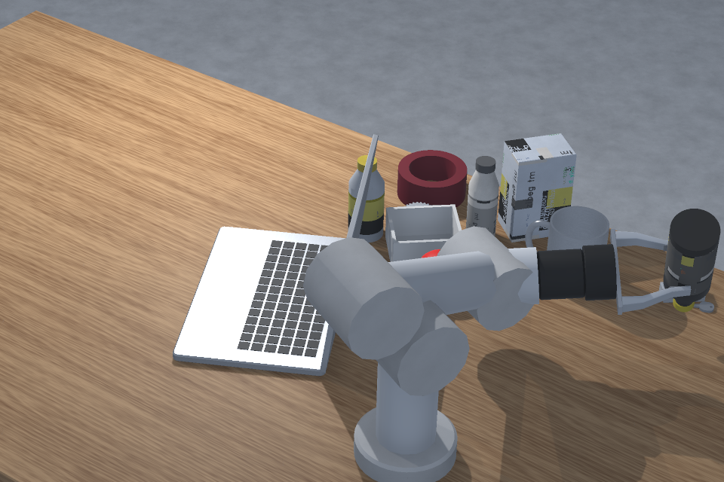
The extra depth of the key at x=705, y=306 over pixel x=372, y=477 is 0.3 meters.
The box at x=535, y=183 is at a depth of 2.4 meters.
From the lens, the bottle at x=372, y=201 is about 2.4 meters away.
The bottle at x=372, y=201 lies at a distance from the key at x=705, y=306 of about 0.5 meters.
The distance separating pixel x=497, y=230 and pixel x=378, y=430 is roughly 0.6 meters.
